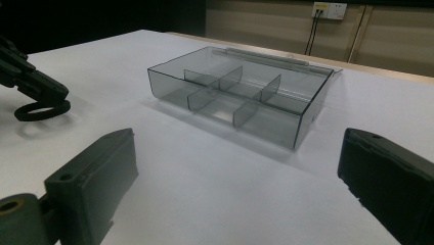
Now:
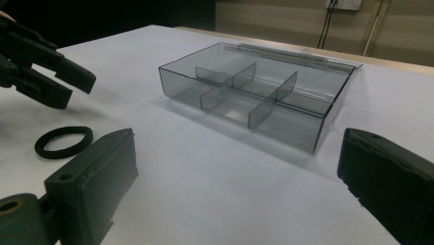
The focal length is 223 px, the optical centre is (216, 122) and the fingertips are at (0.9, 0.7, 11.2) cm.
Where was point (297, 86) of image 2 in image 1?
[281, 88]
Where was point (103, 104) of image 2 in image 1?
[93, 104]
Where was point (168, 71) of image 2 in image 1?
[156, 72]
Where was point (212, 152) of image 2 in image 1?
[198, 150]
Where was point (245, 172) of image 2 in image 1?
[229, 167]
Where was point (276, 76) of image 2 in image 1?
[262, 79]
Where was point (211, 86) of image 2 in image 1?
[198, 87]
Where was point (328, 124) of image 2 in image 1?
[307, 122]
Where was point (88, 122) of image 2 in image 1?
[77, 121]
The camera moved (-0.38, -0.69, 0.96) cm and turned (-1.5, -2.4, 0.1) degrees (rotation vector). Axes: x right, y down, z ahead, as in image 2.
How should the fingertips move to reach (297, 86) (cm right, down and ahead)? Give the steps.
Same point in image 1: (281, 88)
Lens distortion: small
With the camera's turn undone = (281, 88) rotated by (1.5, 2.4, -0.1) degrees = (292, 81)
Shift in x = 292 - 297 = -5 px, too small to triangulate
Depth ≈ 28.7 cm
Right of the camera = (x - centre x) * depth / focal length = (297 - 216) * 28.7 / 223 = 10.4 cm
Down from the camera = (y - centre y) * depth / focal length = (86 - 122) * 28.7 / 223 = -4.6 cm
From the fingertips = (right, down, depth) - fingertips = (10.4, -4.6, 28.7) - (0.9, 0.7, 11.2) = (9.5, -5.3, 17.5) cm
Between the fingers? no
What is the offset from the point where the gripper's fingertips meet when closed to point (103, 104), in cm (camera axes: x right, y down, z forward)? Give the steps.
Same point in image 1: (93, 104)
Lens distortion: small
With the camera's turn undone = (93, 104) rotated by (1.5, 2.4, -0.1) degrees = (105, 99)
Shift in y = 99 - 104 = -5 px, too small to triangulate
Depth ≈ 27.7 cm
Right of the camera = (x - centre x) * depth / focal length = (103 - 216) * 27.7 / 223 = -14.0 cm
Down from the camera = (y - centre y) * depth / focal length = (104 - 122) * 27.7 / 223 = -2.2 cm
From the fingertips = (right, down, depth) - fingertips = (-14.0, -2.2, 27.7) - (0.9, 0.7, 11.2) = (-14.9, -2.9, 16.5) cm
Between the fingers? no
